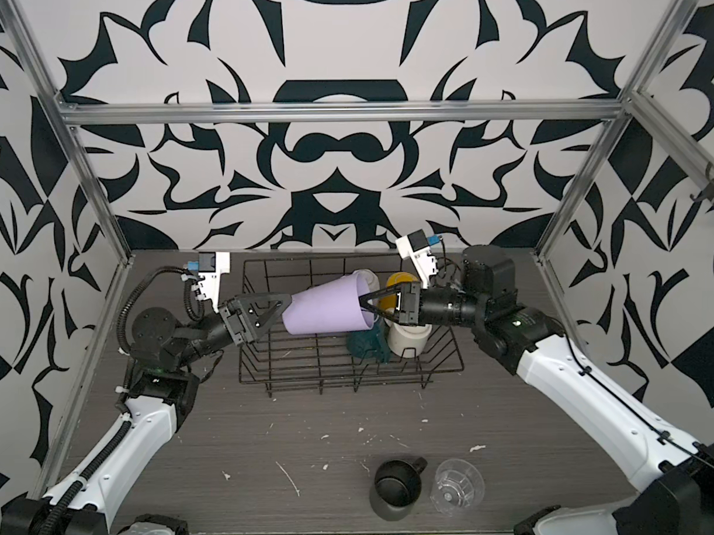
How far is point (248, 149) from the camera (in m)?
1.041
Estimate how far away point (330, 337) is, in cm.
102.5
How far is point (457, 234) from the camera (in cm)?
125.0
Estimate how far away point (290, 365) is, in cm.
100.5
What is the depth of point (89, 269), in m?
1.116
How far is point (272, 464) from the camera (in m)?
0.872
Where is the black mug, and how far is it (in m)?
(397, 484), 0.835 m
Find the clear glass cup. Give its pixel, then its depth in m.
(458, 487), 0.832 m
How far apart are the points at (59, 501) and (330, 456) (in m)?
0.546
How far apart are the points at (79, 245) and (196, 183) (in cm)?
31.7
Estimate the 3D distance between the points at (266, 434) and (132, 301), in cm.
47.8
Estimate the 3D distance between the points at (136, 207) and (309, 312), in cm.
70.9
